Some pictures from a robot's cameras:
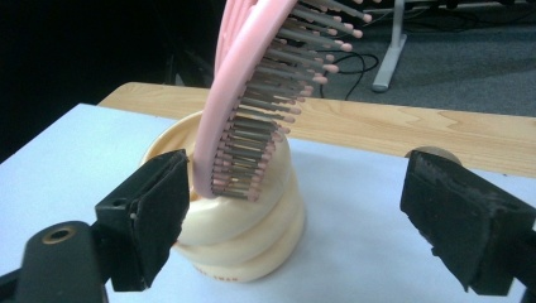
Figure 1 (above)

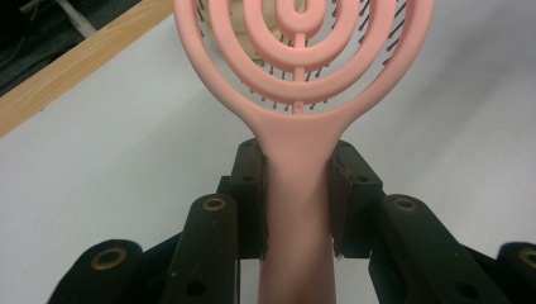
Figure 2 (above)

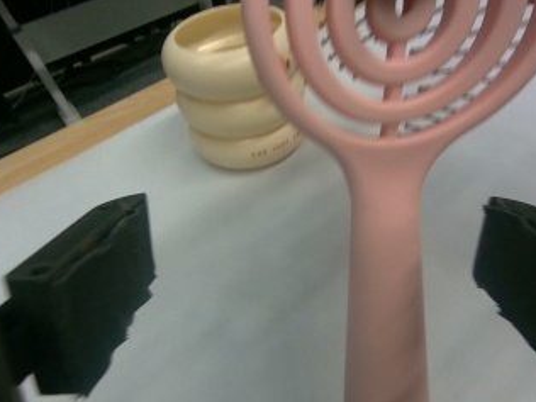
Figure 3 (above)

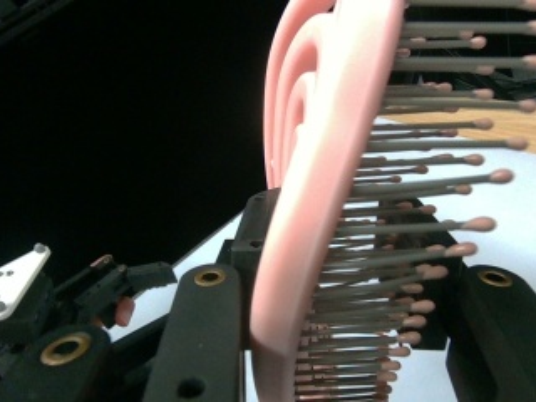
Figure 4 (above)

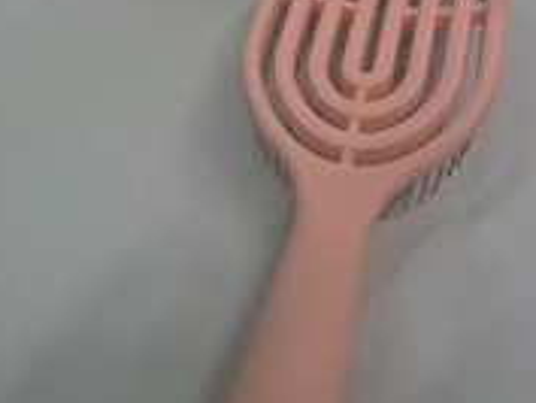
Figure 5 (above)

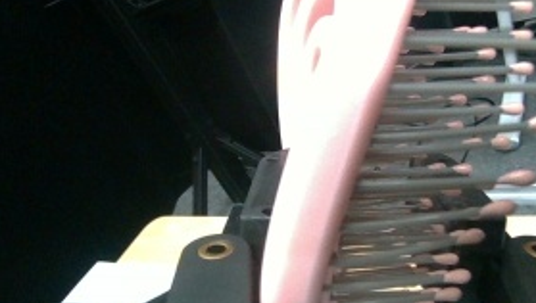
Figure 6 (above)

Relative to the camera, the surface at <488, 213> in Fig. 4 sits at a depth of 307 mm.
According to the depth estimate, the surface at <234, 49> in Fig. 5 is 241 mm from the camera.
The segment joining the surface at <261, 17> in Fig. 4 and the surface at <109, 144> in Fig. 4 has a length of 572 mm.
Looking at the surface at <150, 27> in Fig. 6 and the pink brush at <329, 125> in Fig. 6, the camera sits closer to the pink brush at <329, 125> in Fig. 6.
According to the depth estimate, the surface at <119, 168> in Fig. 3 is 327 mm from the camera.
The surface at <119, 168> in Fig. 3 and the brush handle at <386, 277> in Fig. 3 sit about 280 mm from each other.
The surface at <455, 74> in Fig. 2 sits 228 mm from the camera.
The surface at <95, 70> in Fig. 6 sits 1295 mm from the camera.
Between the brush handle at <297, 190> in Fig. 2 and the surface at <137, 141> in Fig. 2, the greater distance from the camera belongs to the surface at <137, 141> in Fig. 2.
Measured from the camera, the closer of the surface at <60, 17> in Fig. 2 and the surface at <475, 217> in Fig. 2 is the surface at <475, 217> in Fig. 2.
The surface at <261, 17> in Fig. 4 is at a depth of 1083 mm.
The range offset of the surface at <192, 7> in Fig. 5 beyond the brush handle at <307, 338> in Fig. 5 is 105 mm.
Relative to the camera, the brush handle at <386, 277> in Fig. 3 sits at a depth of 106 mm.
